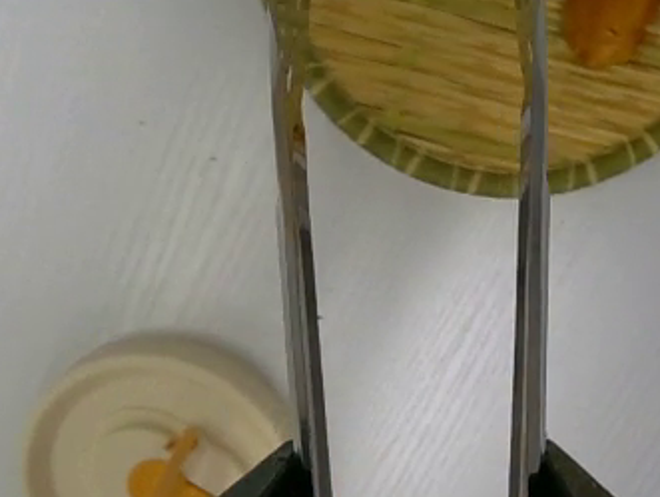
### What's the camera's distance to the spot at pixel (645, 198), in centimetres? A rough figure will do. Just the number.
29

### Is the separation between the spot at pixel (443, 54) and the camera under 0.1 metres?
No.

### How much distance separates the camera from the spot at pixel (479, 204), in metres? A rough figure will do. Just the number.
0.30

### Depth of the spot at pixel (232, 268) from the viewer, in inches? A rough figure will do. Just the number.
13

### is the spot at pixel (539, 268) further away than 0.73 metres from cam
No.

